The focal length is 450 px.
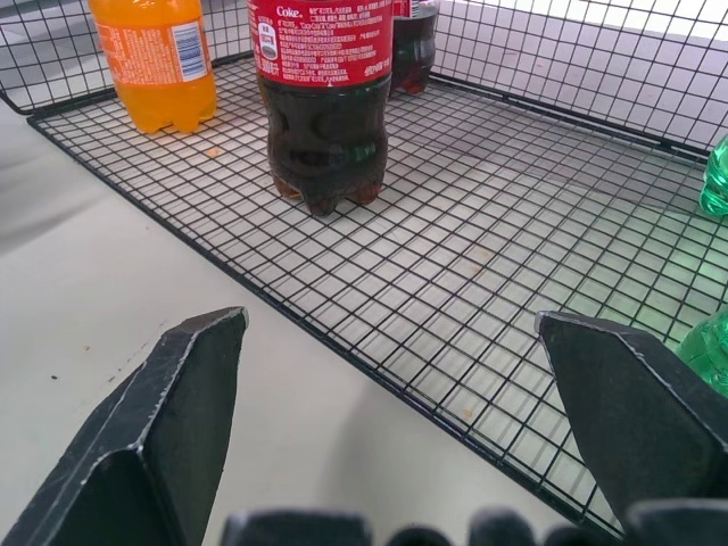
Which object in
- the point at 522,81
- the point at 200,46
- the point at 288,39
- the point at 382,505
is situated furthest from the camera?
the point at 522,81

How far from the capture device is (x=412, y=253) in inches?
9.02

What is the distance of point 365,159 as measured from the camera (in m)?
0.23

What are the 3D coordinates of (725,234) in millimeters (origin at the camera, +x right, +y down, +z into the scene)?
(208, -22, 251)

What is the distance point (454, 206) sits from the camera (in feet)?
0.85

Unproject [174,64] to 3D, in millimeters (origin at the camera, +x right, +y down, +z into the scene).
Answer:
(-112, -128, 273)

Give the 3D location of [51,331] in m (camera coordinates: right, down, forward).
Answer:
(-0.127, 0.024, 0.185)

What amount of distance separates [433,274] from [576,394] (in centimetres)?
13.3

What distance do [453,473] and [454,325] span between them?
65mm

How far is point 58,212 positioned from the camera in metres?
0.24

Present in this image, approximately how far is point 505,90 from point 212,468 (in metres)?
0.40

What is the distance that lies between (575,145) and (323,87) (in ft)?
0.68

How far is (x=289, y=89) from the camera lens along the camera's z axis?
8.03 inches

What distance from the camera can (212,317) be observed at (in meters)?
0.09

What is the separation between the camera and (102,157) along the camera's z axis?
288 mm

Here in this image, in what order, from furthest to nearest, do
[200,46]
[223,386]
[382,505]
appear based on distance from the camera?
[200,46]
[382,505]
[223,386]

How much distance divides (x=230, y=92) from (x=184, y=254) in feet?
0.65

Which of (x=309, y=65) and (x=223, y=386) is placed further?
(x=309, y=65)

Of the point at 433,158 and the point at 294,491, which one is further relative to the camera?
the point at 433,158

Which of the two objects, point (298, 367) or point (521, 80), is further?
point (521, 80)

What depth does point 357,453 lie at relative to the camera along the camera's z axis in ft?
0.49

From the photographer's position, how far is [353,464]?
0.484 feet

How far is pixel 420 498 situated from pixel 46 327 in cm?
16.4
